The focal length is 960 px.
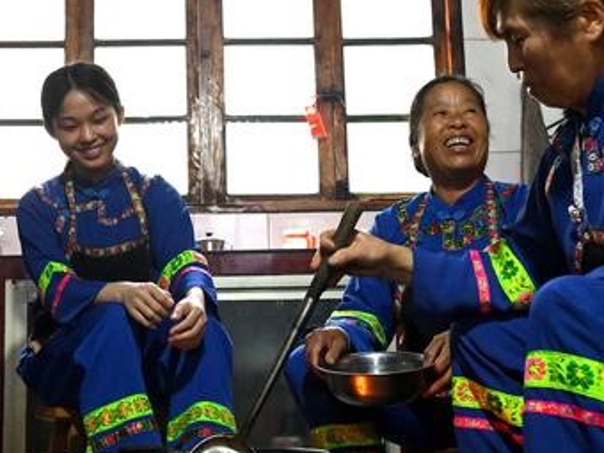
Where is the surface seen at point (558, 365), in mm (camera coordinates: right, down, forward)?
(365, 202, 1454)

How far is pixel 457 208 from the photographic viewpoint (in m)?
2.51

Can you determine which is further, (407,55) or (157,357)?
(407,55)

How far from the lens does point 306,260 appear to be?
349 centimetres

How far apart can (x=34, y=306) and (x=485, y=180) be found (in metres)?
1.31

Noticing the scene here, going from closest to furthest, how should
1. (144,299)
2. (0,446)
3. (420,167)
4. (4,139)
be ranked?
(144,299) → (420,167) → (0,446) → (4,139)

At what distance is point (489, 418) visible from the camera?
1907 millimetres

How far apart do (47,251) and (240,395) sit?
1.16 m

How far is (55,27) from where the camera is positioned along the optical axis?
14.1 feet

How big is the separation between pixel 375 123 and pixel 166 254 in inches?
79.5

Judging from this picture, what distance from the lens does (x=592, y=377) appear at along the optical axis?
1.43m

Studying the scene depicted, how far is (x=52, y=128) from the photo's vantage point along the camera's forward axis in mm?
2609

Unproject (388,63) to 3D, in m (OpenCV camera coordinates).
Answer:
(0.38, -0.74, 4.52)

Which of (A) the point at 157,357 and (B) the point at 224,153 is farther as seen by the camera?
(B) the point at 224,153

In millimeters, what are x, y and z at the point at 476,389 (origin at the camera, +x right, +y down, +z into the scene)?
(332, 318, 1918)

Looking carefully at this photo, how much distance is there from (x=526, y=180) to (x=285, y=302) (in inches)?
53.8

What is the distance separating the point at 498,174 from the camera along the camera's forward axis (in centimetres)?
432

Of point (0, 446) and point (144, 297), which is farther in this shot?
point (0, 446)

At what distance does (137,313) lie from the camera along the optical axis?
2216 mm

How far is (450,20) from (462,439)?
2.96 metres

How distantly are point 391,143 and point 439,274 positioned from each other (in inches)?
104

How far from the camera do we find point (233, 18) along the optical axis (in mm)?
4430

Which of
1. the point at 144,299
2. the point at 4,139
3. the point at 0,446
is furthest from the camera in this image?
the point at 4,139
